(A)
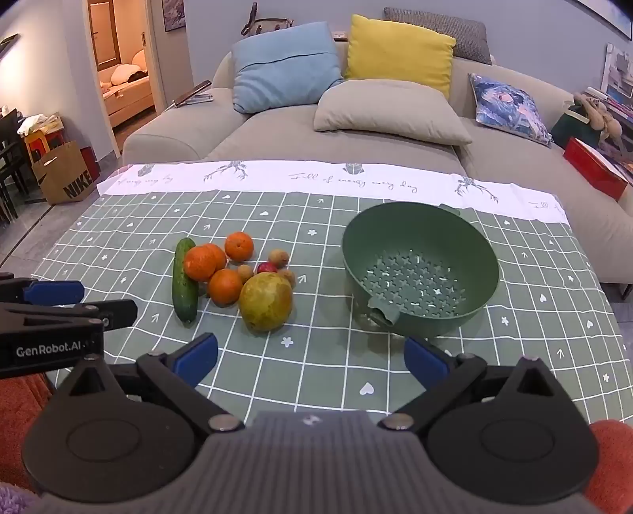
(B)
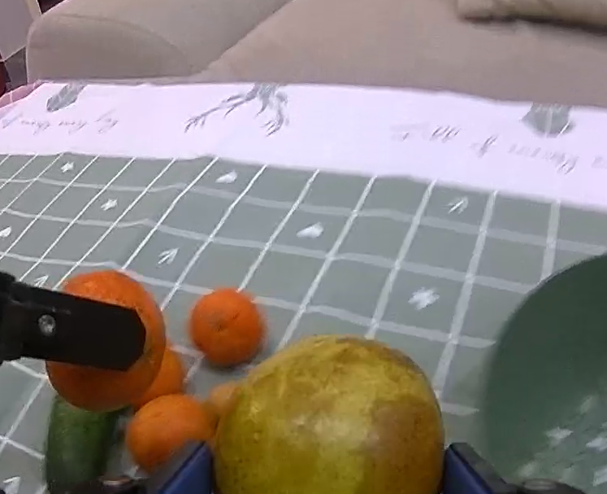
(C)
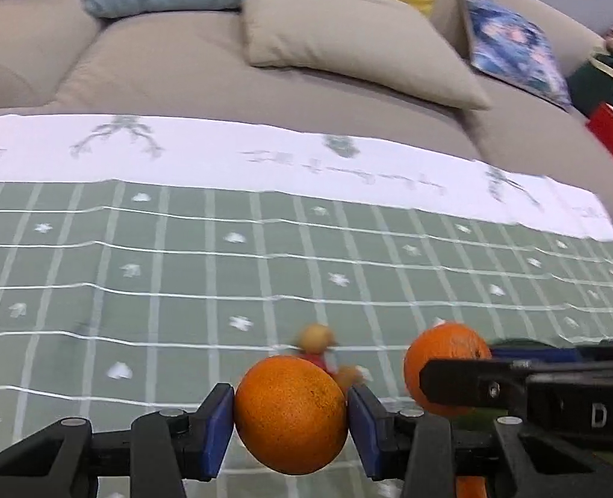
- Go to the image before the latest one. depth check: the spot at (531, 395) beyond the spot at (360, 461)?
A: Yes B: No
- A
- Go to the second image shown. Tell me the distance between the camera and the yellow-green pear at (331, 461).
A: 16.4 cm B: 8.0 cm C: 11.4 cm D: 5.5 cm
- C
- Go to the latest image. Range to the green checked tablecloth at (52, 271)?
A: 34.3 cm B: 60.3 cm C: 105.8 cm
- A
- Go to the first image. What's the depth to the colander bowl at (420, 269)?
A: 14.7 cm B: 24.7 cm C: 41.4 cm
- C
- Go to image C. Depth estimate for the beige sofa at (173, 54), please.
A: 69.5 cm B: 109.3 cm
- A
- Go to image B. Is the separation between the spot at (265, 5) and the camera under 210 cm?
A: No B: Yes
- B
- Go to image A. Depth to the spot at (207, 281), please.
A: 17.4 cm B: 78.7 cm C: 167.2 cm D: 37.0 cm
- D
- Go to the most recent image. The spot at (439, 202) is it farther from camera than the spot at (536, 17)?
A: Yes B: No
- B
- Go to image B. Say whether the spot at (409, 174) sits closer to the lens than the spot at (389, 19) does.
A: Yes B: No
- A
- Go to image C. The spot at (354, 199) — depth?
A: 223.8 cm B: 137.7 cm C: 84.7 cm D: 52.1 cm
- D
